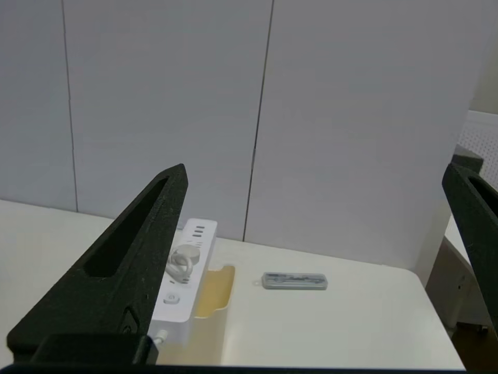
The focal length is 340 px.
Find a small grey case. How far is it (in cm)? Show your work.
Location: (276, 281)
Opposite edges: (262, 280), (326, 281)
Apparent size = √((326 − 262)² + (281 − 280)²) = 64 px
True size ≈ 12.9 cm
Depth = focal length × true size ÷ apparent size = 340 × 12.9 ÷ 64 = 68.5 cm
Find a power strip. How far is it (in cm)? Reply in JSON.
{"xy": [170, 326], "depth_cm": 34.1}
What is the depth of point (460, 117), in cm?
64.0
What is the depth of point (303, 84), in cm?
64.7
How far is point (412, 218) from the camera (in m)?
0.73
